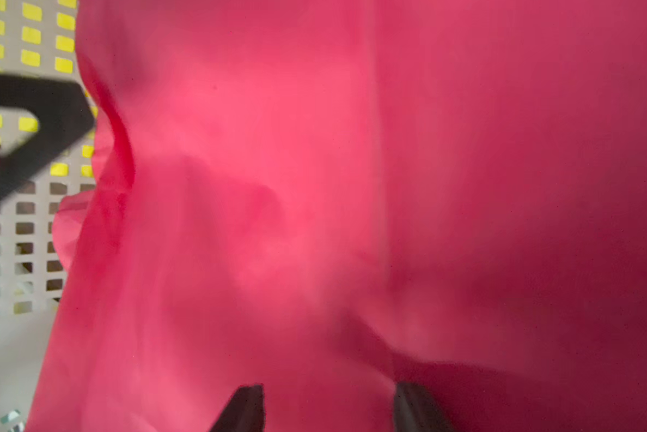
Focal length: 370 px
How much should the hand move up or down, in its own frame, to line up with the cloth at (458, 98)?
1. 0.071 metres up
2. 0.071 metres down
1.
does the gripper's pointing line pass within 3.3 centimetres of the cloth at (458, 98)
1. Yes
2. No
2.
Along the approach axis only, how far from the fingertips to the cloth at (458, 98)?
0.017 metres.
